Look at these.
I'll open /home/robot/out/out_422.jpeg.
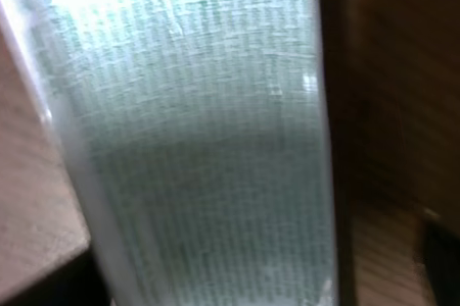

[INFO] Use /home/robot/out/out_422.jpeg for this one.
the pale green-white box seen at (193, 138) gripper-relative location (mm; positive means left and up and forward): 16, 38, 0
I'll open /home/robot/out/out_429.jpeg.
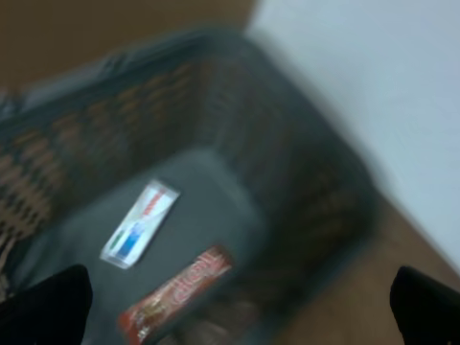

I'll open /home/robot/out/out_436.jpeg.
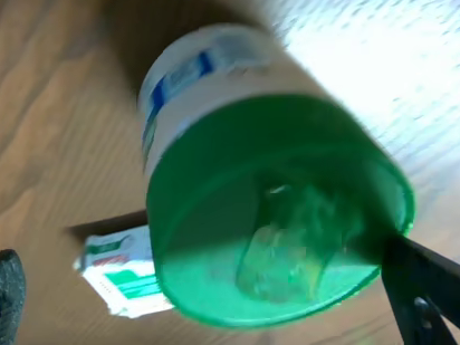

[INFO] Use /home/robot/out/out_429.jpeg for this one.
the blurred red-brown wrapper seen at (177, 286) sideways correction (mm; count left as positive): 89
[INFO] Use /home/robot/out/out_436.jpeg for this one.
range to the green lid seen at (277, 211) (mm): 82
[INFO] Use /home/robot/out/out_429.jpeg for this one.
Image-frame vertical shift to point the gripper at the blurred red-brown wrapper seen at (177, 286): down
